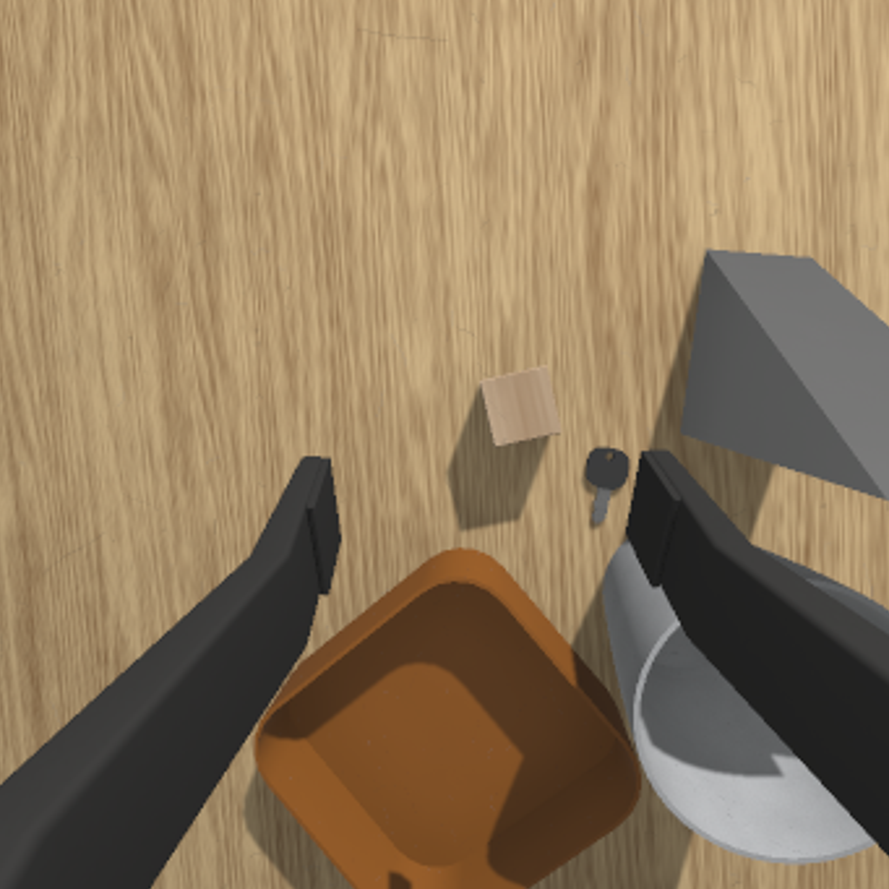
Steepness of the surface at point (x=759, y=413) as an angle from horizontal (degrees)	90 degrees
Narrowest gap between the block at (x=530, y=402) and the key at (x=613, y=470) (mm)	23 mm
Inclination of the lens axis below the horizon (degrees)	80 degrees
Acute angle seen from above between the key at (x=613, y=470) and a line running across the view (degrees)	80 degrees
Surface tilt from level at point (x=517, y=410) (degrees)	0 degrees
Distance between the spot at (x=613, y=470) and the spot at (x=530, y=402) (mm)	63 mm
